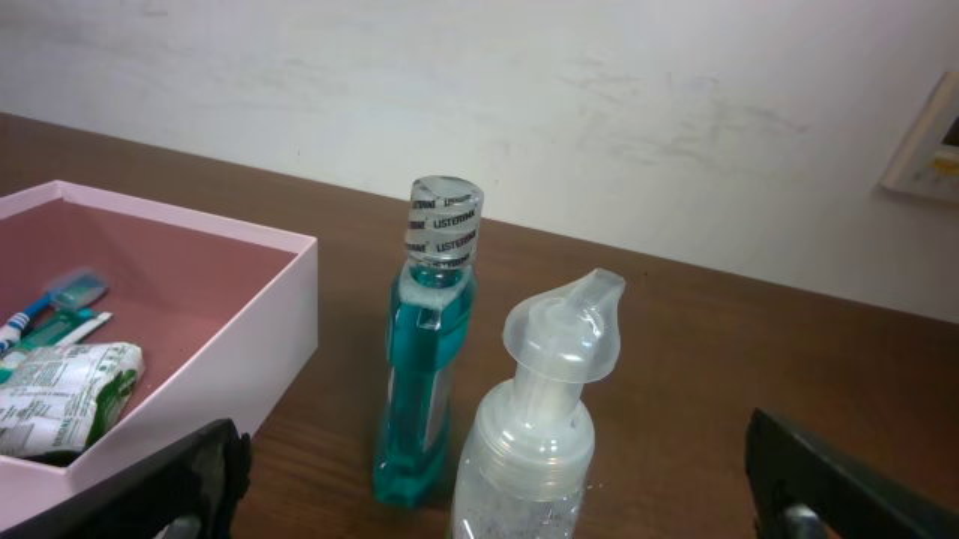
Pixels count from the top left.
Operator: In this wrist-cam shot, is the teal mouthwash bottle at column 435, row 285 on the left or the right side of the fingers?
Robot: Left!
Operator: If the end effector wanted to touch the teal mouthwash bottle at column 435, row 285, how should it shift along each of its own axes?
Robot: Left 0.7 inches; down 0.9 inches; forward 4.6 inches.
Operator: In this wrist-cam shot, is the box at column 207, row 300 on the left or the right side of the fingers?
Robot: Left!
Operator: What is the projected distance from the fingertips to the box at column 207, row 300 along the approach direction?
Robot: About 9.7 inches.
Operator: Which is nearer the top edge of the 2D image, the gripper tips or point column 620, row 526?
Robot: The gripper tips.
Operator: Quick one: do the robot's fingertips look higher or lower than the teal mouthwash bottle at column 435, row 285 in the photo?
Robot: Lower.
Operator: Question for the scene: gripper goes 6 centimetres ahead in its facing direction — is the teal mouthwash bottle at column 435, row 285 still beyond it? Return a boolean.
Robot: true
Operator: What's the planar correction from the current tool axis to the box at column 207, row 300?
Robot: Left 8.0 inches; down 4.0 inches.
